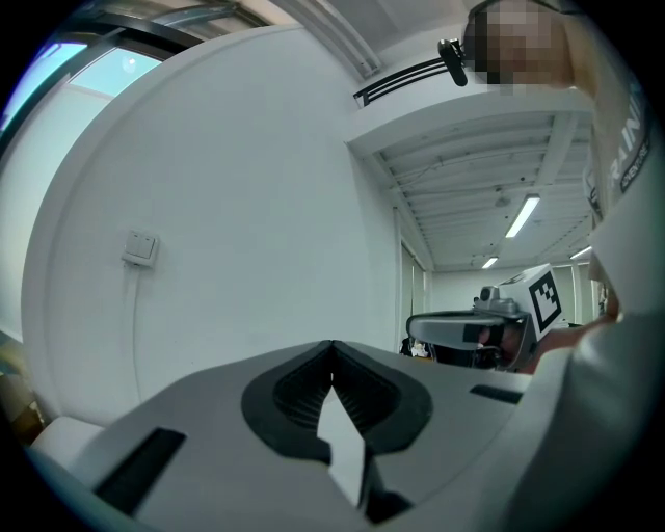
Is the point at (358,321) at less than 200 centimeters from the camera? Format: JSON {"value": true}
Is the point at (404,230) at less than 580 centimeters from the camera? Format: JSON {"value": true}
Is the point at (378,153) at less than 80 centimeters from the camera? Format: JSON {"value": false}
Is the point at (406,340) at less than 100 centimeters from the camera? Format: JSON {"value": false}
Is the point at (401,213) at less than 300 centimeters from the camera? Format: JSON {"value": true}
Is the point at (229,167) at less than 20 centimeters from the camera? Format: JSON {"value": false}
